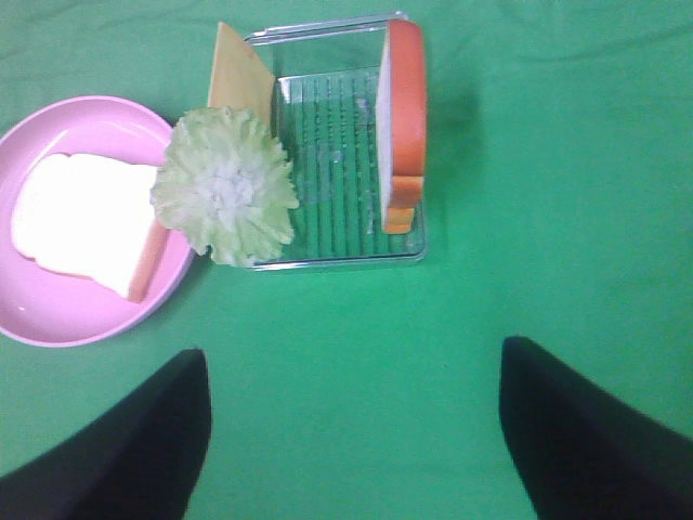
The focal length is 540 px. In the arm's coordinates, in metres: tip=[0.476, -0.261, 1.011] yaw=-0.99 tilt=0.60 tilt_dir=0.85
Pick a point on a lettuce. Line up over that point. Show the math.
Lettuce: at (222, 190)
Where the gripper would land: (405, 362)
Gap right in the picture ≈ -0.123 m
Gap up in the picture ≈ 0.118 m
Picture right, in the arm's axes = (cos(yaw), sin(yaw)) = (cos(-0.99), sin(-0.99)) = (0.549, -0.836)
Picture up, in the arm's axes = (-sin(yaw), cos(yaw)) = (0.836, 0.549)
Move = gap right · picture right + gap up · picture up = -0.123 · (0.549, -0.836) + 0.118 · (0.836, 0.549) = (0.031, 0.168) m
Target = tip + move = (0.476, -0.261) + (0.031, 0.168) = (0.507, -0.093) m
Length of the move = √(0.031² + 0.168²) = 0.171 m
Lined up to begin with (within 0.02 m)? 0.171 ≥ 0.02, so no
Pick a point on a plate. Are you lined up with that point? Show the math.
Plate: at (49, 309)
Where the gripper would land: (405, 362)
Gap right in the picture ≈ -0.281 m
Gap up in the picture ≈ 0.041 m
Picture right, in the arm's axes = (cos(yaw), sin(yaw)) = (cos(-0.99), sin(-0.99)) = (0.549, -0.836)
Picture up, in the arm's axes = (-sin(yaw), cos(yaw)) = (0.836, 0.549)
Move = gap right · picture right + gap up · picture up = -0.281 · (0.549, -0.836) + 0.041 · (0.836, 0.549) = (-0.120, 0.257) m
Target = tip + move = (0.476, -0.261) + (-0.120, 0.257) = (0.356, -0.004) m
Length of the move = √((-0.120)² + 0.257²) = 0.284 m
Lined up (within 0.02 m)? 0.284 ≥ 0.02, so no
